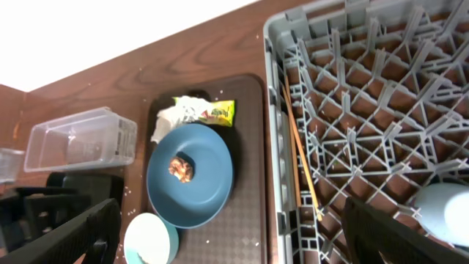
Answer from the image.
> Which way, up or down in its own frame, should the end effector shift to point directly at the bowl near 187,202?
It's down.
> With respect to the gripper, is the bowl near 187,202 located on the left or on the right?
My answer: left.
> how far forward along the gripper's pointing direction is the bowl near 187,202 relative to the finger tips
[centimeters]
32.2 cm ahead.
